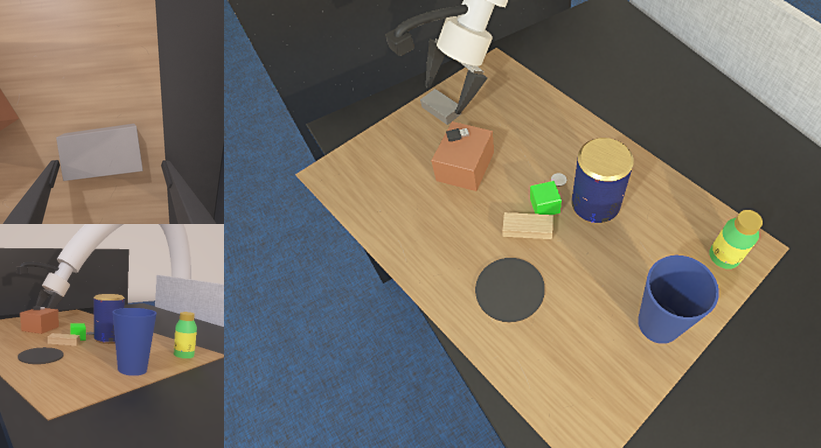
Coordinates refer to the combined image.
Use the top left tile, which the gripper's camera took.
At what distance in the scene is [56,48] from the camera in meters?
0.137

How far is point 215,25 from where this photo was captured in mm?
132

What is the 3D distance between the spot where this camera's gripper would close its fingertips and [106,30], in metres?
0.112

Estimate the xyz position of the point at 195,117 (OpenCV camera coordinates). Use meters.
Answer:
(0.073, 0.004, 0.135)

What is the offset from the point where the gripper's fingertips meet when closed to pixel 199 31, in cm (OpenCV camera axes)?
(7.6, -10.9, 0.7)

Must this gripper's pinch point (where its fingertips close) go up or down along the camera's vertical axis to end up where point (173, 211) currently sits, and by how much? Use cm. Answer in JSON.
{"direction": "down", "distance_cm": 4.8}

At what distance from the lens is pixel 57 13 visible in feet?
0.444

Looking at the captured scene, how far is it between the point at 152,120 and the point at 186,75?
0.048 metres

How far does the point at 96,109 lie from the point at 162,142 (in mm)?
64

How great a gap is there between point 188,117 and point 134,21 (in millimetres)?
94

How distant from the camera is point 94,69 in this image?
0.446 ft

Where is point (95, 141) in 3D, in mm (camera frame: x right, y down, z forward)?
(-13, 22, 119)

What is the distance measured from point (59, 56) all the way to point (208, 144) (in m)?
0.152

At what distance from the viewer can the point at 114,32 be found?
5.27 inches

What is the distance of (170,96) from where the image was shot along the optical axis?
136 mm

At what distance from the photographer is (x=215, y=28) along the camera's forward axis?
0.132 metres

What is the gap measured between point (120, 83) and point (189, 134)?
0.075 metres

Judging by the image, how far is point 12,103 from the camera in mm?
140

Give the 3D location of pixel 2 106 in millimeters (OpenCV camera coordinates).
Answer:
(-91, -5, 130)

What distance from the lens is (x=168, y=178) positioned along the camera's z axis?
0.111 m

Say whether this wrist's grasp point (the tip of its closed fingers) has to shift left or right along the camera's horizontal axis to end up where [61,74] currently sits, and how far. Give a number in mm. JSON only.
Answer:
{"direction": "left", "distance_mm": 43}

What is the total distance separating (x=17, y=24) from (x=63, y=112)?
87 millimetres
